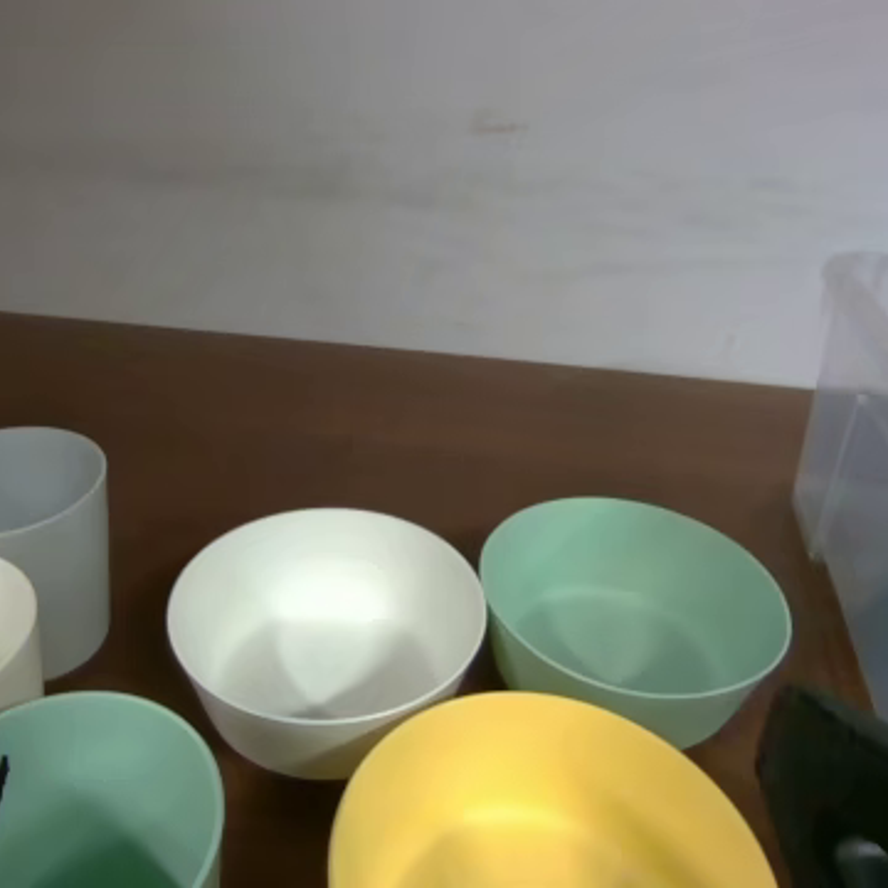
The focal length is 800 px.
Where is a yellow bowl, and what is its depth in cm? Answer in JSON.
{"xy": [519, 790], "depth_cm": 26.6}
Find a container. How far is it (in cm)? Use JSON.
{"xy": [326, 617], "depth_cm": 35.3}
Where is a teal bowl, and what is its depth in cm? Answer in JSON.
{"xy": [640, 612], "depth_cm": 36.6}
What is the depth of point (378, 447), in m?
0.50
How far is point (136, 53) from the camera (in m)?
0.56
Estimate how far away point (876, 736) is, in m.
0.08
